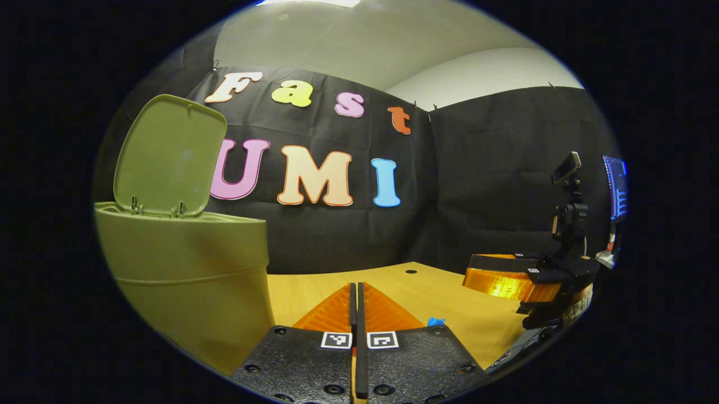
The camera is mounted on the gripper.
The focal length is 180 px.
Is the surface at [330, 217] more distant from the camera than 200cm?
no
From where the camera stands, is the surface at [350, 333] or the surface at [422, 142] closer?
the surface at [350, 333]
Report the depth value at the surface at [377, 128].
97cm
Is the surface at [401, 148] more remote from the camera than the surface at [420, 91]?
no
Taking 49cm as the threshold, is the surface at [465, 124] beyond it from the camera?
yes
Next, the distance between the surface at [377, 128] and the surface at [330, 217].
66cm
